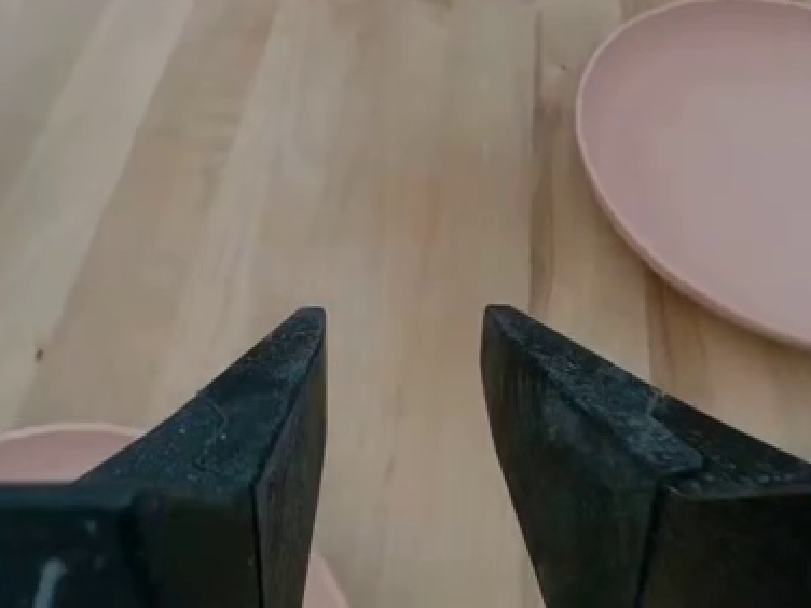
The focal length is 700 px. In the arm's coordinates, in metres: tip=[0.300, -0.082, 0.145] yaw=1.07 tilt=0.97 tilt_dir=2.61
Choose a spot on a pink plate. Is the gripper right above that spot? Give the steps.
Pink plate: pixel (809, 169)
Going straight down, the gripper lands at: (356, 548)
Gap right in the picture ≈ 0.207 m
Gap up in the picture ≈ 0.157 m
Picture right, in the arm's axes = (cos(yaw), sin(yaw)) = (cos(1.07), sin(1.07)) = (0.480, 0.877)
Picture up, in the arm's axes = (-sin(yaw), cos(yaw)) = (-0.877, 0.480)
Move = gap right × picture right + gap up × picture up = 0.207 × (0.480, 0.877) + 0.157 × (-0.877, 0.480) = (-0.038, 0.257) m
New position = tip + move = (0.300, -0.082) + (-0.038, 0.257) = (0.262, 0.175) m
Distance to move = √((-0.038)² + 0.257²) = 0.260 m
Lined up (within 0.02 m)? 0.260 ≥ 0.02, so no
